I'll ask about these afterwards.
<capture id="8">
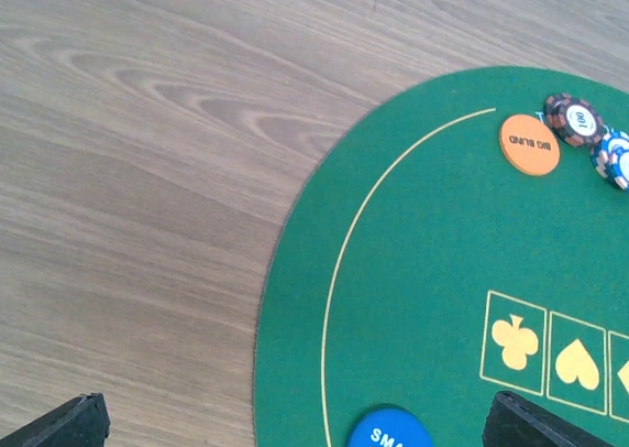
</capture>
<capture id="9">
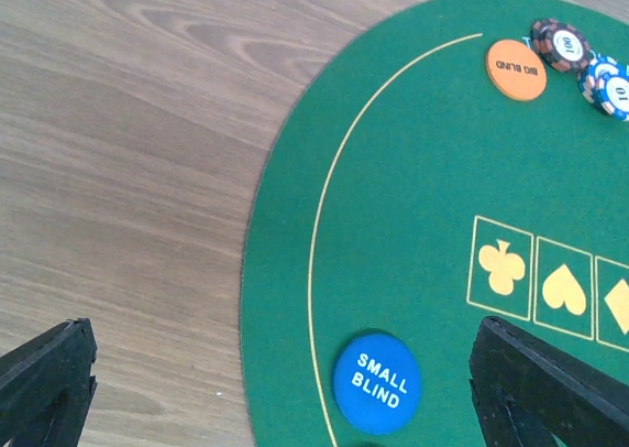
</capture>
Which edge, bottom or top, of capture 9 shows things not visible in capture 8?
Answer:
bottom
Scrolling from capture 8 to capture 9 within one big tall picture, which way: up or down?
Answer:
down
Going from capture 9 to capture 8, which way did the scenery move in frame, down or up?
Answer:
down
